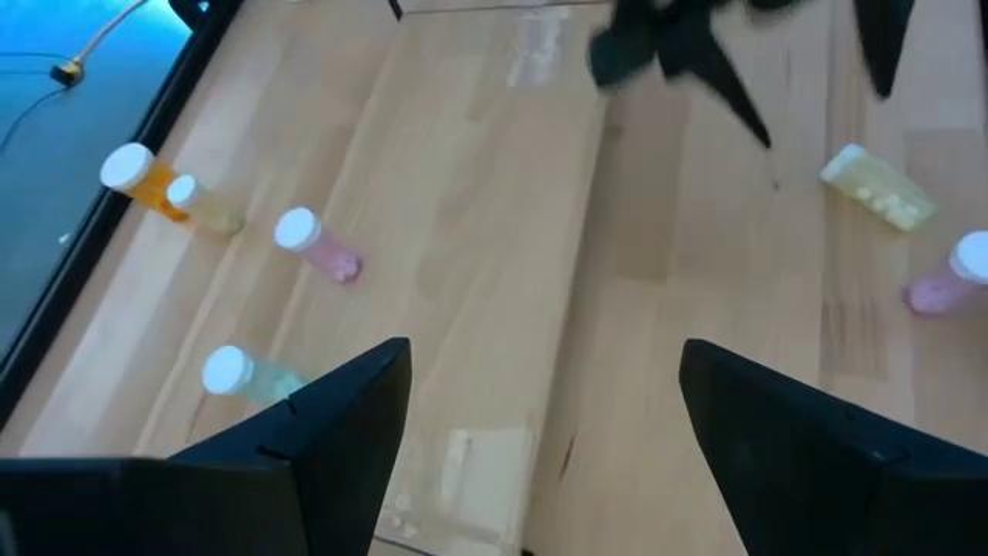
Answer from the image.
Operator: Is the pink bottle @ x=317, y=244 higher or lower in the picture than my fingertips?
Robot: higher
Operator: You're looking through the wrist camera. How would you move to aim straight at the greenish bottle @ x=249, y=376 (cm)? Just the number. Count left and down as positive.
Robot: [14.7, 8.6]
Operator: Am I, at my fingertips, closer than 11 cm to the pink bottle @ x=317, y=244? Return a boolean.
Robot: false
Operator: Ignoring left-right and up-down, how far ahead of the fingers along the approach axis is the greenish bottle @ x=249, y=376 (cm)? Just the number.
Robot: 14.2
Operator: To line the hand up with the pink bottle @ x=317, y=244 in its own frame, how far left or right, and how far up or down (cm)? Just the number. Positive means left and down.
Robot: [12.1, 2.6]
